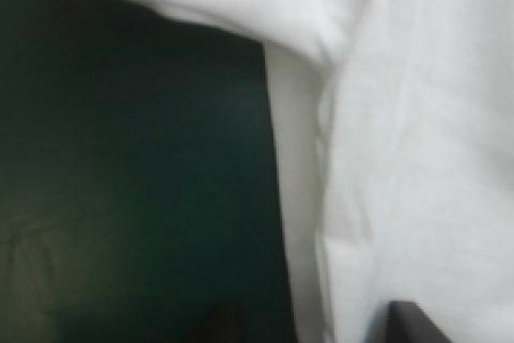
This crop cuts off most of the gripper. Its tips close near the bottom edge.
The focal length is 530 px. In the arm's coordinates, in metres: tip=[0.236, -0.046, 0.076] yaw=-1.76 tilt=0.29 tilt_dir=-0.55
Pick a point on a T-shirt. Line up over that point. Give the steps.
T-shirt: pixel (465, 114)
Going straight down, the gripper lands at: (319, 338)
Gap right in the image: about 0.034 m
Gap up in the image: about 0.050 m
Image right, in the arm's axes = (cos(yaw), sin(yaw)) = (cos(-1.76), sin(-1.76)) = (-0.188, -0.982)
Image up, in the arm's axes = (-sin(yaw), cos(yaw)) = (0.982, -0.188)
Move = gap right * image right + gap up * image up = 0.034 * (-0.188, -0.982) + 0.050 * (0.982, -0.188) = (0.043, -0.043) m
Target = tip + move = (0.236, -0.046) + (0.043, -0.043) = (0.279, -0.089) m
Length of the move = sqrt(0.043^2 + (-0.043)^2) = 0.061 m
Lined up before the move (within 0.02 m)? 0.061 >= 0.02, so no
